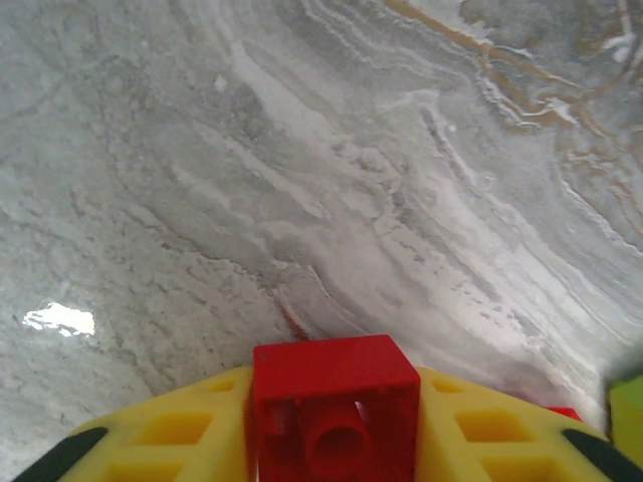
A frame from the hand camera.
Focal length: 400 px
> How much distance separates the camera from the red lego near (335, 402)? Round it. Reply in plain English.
Along the camera's viewing axis, the red lego near (335, 402) is 3 in out.
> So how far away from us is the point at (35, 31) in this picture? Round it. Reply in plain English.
The image puts the point at (35, 31) at a depth of 3 in.
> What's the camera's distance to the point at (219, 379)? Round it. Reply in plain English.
From the lens, the point at (219, 379) is about 3 in away.
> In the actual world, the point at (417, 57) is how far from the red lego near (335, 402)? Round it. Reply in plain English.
A string stretched from the point at (417, 57) to the red lego near (335, 402) would measure 3 in.
